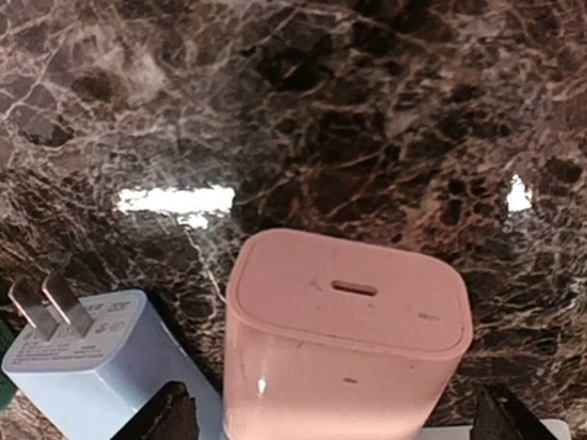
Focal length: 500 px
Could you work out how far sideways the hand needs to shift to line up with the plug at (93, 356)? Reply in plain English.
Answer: Compared with the fingertips, the plug at (93, 356) sits off to the side by 5.1 cm left.
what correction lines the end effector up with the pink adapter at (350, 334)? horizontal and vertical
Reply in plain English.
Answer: Getting the TCP in line with the pink adapter at (350, 334) takes 0.2 cm right and 2.9 cm up.
